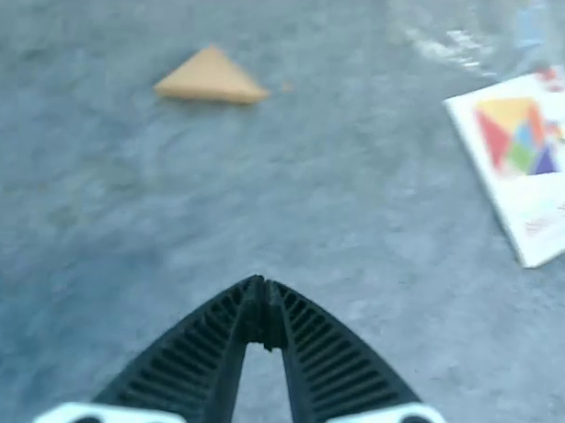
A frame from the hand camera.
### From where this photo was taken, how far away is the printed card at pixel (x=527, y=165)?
about 24.9 cm

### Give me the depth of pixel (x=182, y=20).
about 20.5 cm

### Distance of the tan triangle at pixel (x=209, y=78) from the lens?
about 19.1 cm

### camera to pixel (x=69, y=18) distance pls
about 18.7 cm

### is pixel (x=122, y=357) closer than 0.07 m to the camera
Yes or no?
no

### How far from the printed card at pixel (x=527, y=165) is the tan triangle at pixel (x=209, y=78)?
about 19.4 cm

